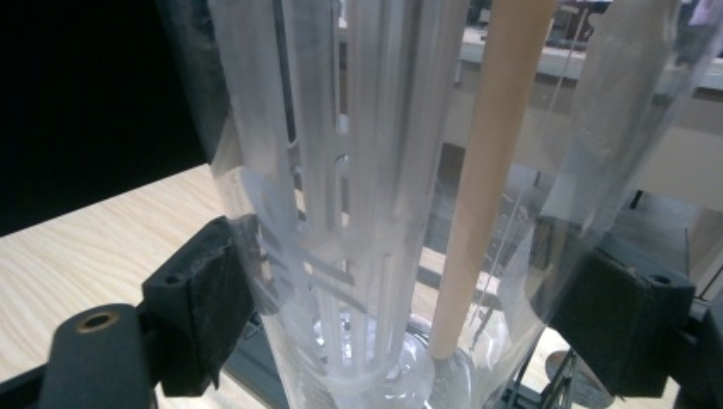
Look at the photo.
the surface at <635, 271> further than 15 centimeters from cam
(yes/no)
No.
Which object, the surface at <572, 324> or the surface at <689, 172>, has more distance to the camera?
The surface at <689, 172>.
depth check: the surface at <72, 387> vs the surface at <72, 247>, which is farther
The surface at <72, 247>.
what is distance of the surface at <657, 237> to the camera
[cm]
162 centimeters.
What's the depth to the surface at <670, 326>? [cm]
7 centimeters.
